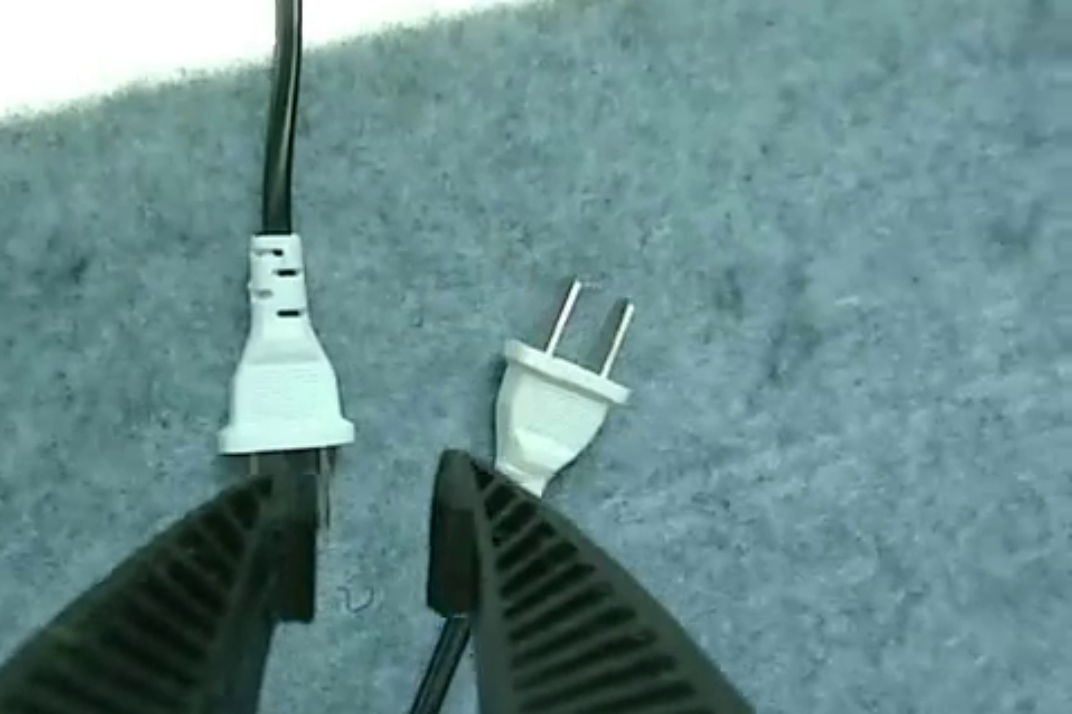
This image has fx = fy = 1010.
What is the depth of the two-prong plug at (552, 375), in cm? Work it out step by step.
Physical size ≈ 2.5 cm
Edge pixels: (512, 340), (603, 420)
Apparent size = √((603 - 512)² + (420 - 340)²) = 121 px
Distance from the camera = focal length × physical size / apparent size = 1010 × 2.5 / 121 = 20.9 cm
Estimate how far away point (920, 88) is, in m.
0.23
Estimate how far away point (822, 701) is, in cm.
21.5
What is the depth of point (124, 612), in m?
0.10
